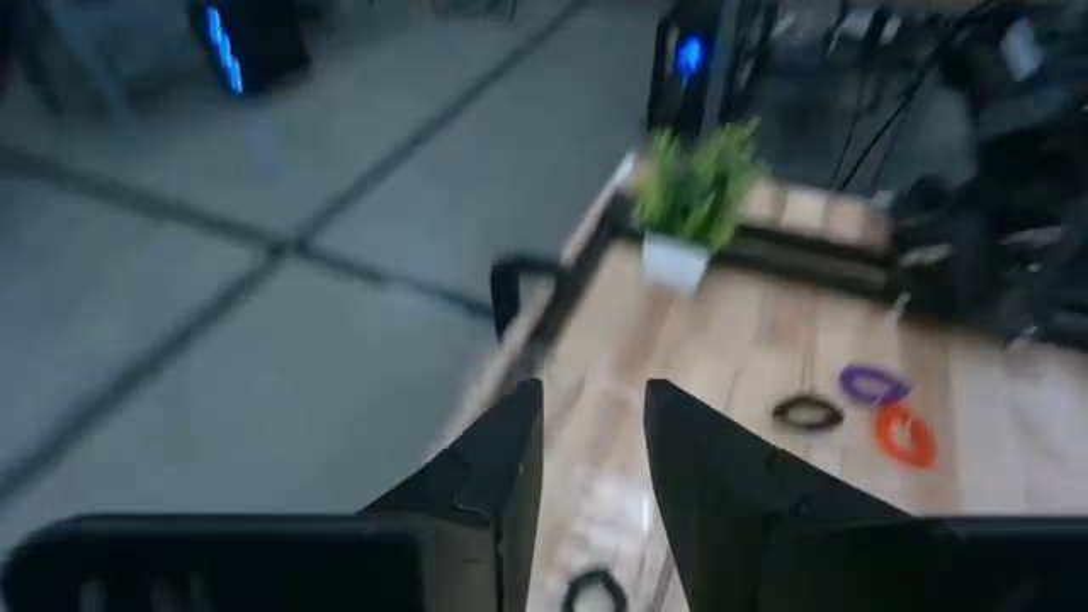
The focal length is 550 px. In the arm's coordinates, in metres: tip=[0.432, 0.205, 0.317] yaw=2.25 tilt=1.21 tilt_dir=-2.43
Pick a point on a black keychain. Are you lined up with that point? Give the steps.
Black keychain: pixel (806, 402)
Where the gripper would land, going straight down: below the image
Gap right in the image ≈ 0.189 m
Gap up in the image ≈ 0.246 m
Image right, in the arm's axes = (cos(yaw), sin(yaw)) = (cos(2.25), sin(2.25)) = (-0.628, 0.778)
Image up, in the arm's axes = (-sin(yaw), cos(yaw)) = (-0.778, -0.628)
Move = gap right * image right + gap up * image up = 0.189 * (-0.628, 0.778) + 0.246 * (-0.778, -0.628) = (-0.310, -0.007) m
Goal = tip + move = (0.432, 0.205) + (-0.310, -0.007) = (0.122, 0.198) m
Length of the move = sqrt((-0.310)^2 + (-0.007)^2) = 0.310 m
Lined up (within 0.02 m)? 0.310 >= 0.02, so no
